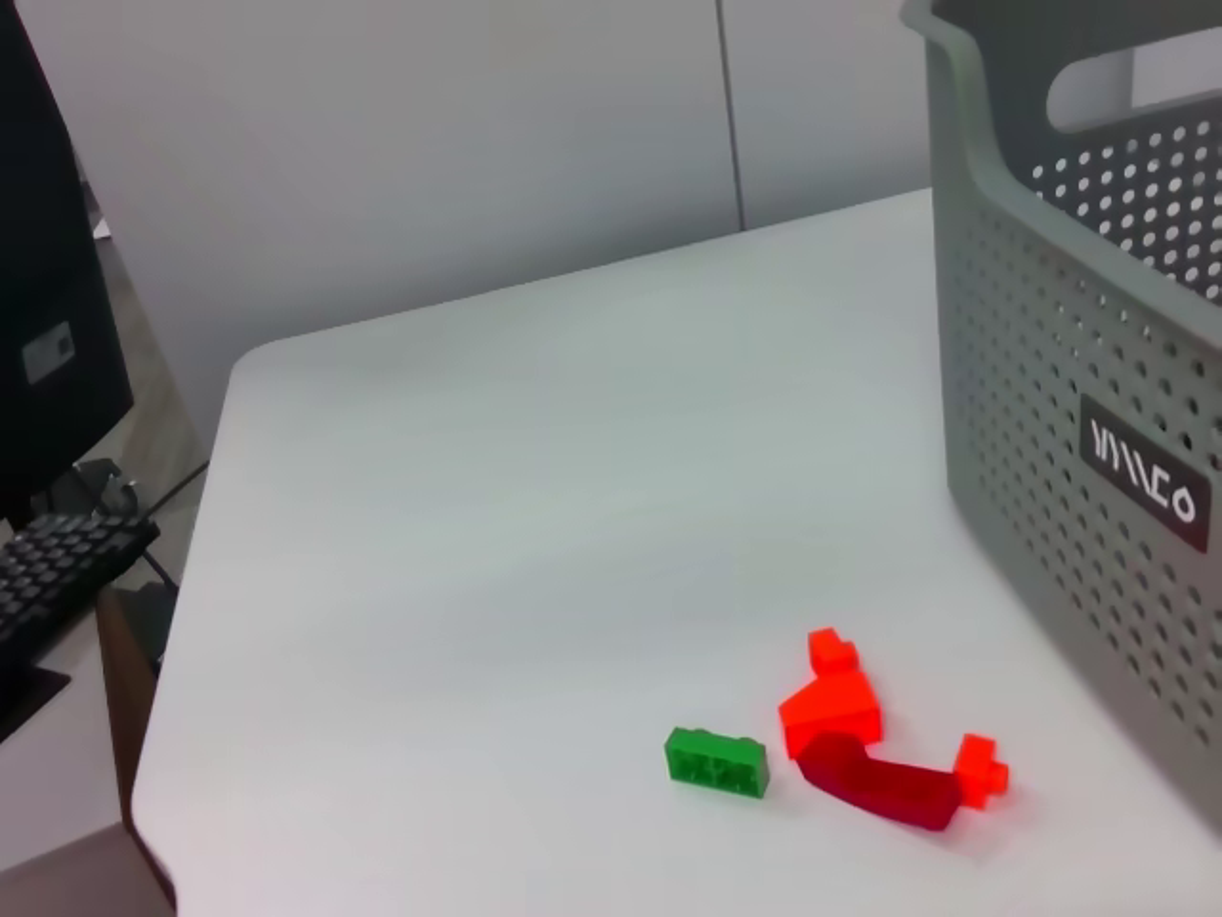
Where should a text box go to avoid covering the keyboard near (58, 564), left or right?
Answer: Right
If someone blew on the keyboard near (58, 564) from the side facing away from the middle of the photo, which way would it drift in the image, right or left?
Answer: Right
